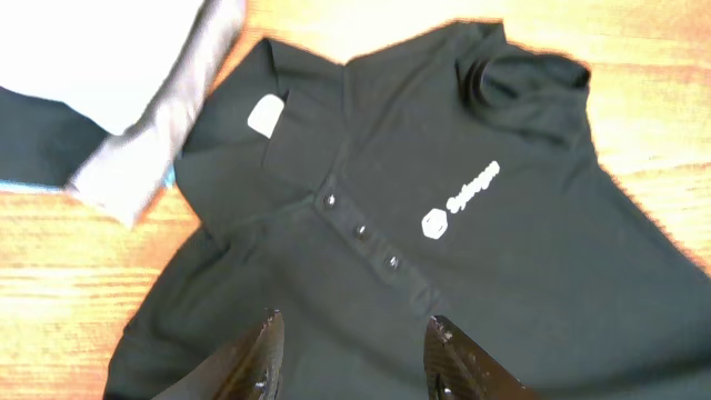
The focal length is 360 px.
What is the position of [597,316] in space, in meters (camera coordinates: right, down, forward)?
(0.220, 0.105, 0.327)

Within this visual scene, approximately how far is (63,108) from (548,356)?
0.402 meters

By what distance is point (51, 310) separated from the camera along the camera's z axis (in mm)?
274

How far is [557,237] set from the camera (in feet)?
1.089

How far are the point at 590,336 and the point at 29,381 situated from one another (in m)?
0.460

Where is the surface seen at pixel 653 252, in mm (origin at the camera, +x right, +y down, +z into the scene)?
(289, 50, 348)

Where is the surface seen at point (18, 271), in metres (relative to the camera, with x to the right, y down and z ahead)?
(-0.258, 0.054, 0.272)

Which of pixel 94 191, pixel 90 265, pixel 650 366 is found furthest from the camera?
pixel 650 366

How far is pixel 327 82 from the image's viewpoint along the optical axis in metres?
0.315

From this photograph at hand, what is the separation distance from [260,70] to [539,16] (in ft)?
0.940

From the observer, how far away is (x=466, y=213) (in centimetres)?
32.0

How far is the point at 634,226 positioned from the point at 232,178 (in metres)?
0.379

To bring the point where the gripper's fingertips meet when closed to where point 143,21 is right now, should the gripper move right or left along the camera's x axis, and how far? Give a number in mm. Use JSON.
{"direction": "left", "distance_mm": 117}

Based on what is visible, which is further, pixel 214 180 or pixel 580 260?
pixel 580 260

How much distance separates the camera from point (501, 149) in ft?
1.084

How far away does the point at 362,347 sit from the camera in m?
0.289

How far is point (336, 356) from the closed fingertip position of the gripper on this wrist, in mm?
211

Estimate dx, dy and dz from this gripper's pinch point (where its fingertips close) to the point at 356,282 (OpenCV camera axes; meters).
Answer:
(0.000, 0.033, 0.201)

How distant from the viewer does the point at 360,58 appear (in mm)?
327

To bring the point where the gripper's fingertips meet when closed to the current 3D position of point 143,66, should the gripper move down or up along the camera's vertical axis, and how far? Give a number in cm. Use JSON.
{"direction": "up", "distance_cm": 11.1}

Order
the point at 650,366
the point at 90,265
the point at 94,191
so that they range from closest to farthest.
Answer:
the point at 94,191 → the point at 90,265 → the point at 650,366

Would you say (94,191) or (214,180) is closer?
(94,191)

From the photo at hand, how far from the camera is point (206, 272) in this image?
0.916 feet

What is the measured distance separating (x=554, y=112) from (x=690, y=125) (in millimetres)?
186

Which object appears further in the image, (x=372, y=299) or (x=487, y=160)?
(x=487, y=160)

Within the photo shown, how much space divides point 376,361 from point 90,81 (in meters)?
0.269

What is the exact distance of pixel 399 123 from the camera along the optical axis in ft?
1.041
